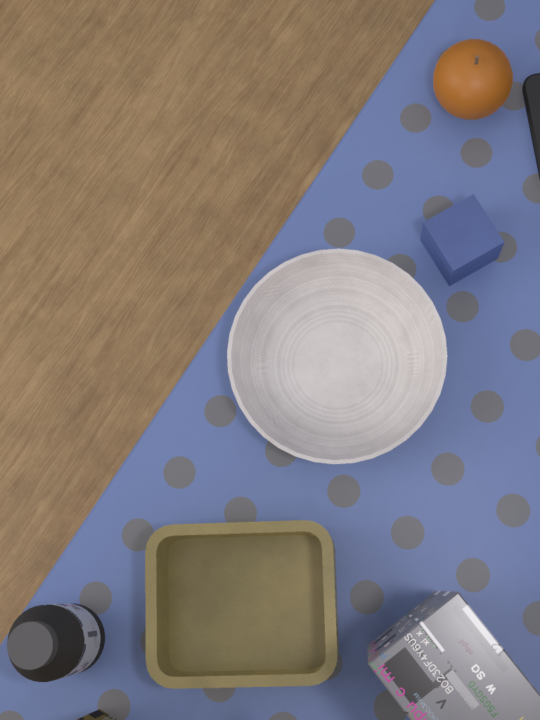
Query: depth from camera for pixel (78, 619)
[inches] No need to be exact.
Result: 30
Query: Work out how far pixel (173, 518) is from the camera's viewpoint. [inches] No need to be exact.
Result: 33
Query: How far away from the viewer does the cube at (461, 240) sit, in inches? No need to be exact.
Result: 32
